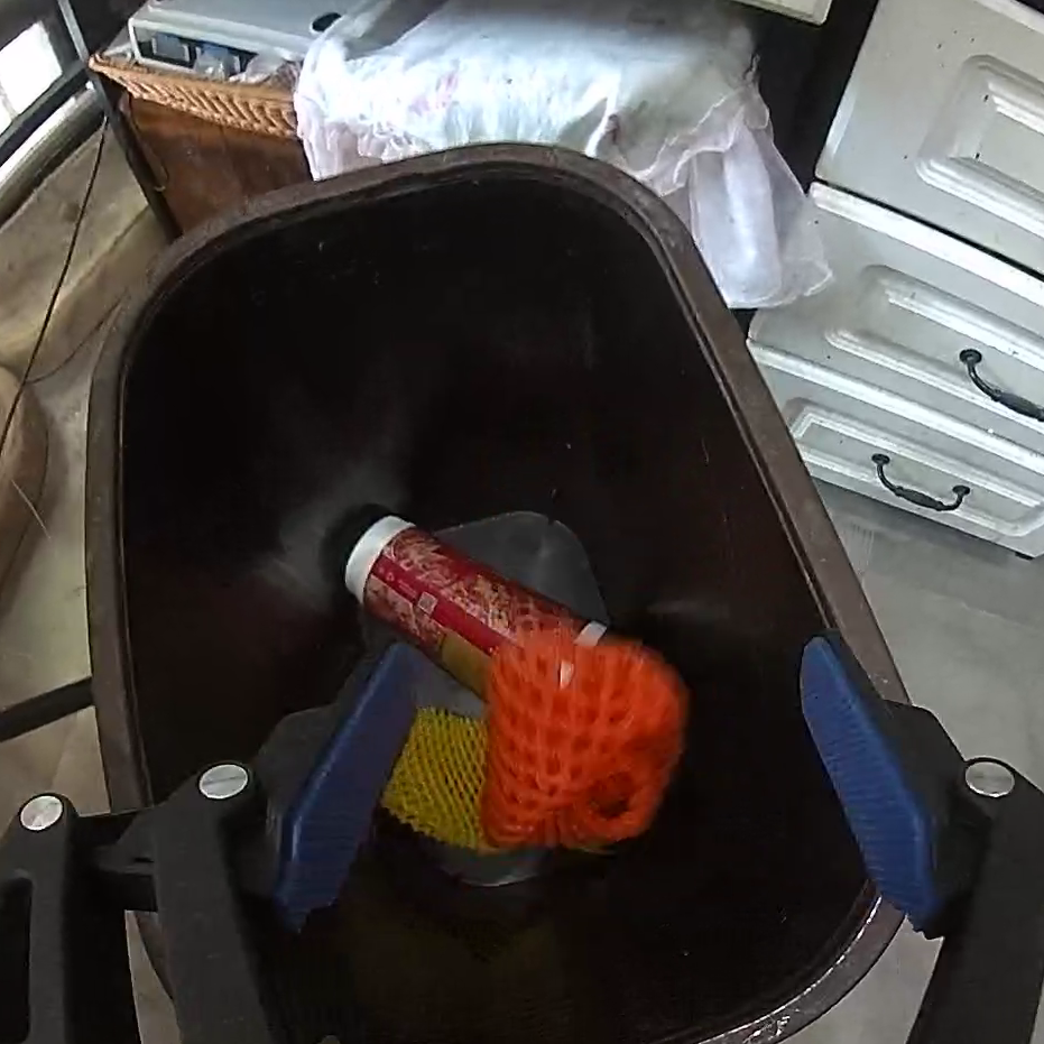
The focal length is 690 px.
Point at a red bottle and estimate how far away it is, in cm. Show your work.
Location: (462, 594)
Edges: (439, 664), (490, 568)
Apparent size = sqrt((490 - 439)^2 + (664 - 568)^2) = 109 px
Actual size ≈ 6.6 cm
Distance = focal length * actual size / apparent size = 690 * 6.6 / 109 = 41.8 cm
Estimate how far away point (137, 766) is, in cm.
13.7
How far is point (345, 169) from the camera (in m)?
0.47
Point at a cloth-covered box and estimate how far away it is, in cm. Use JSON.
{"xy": [552, 62], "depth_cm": 37.6}
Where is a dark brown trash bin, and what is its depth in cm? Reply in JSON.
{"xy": [765, 409], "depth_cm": 19.7}
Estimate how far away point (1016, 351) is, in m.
0.46
